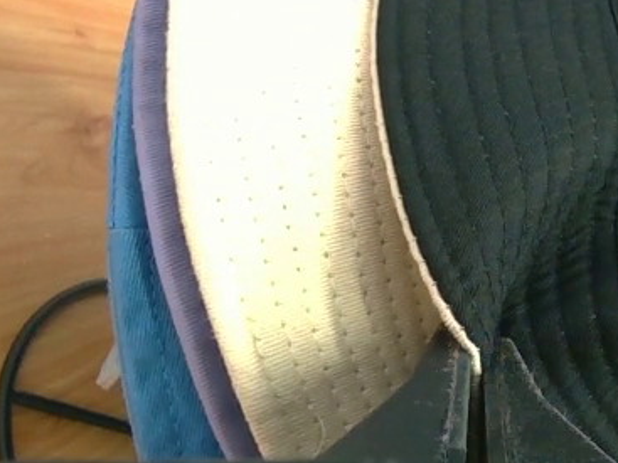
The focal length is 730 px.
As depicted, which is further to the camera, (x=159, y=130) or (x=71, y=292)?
(x=71, y=292)

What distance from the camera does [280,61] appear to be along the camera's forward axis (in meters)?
0.130

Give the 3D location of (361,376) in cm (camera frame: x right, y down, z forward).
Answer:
(0.9, 2.5, 12.5)

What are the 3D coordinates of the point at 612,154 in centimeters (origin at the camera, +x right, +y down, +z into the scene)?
(6.2, -1.6, 14.1)

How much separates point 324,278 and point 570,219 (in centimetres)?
5.4

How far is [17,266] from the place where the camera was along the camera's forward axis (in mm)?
297

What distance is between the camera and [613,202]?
0.143 metres

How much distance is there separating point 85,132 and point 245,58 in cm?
25.0

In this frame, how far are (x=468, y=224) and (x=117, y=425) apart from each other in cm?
20.3

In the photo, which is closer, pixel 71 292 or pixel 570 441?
pixel 570 441

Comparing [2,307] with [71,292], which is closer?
[2,307]

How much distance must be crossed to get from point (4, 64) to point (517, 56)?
26.3 centimetres

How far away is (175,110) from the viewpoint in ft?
0.399

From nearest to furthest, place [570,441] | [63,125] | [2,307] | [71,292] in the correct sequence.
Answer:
[570,441] → [2,307] → [71,292] → [63,125]

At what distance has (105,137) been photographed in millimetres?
371

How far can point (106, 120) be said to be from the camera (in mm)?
378

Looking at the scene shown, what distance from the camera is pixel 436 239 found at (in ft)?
0.415

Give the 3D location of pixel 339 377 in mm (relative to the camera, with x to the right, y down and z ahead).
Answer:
(5, 25, 124)

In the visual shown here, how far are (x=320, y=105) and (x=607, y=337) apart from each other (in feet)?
0.239

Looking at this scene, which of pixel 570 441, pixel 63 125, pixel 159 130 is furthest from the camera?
pixel 63 125

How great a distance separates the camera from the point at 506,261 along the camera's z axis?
0.132 meters

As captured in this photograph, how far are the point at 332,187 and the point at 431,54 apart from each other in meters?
0.034

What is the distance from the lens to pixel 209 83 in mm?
125
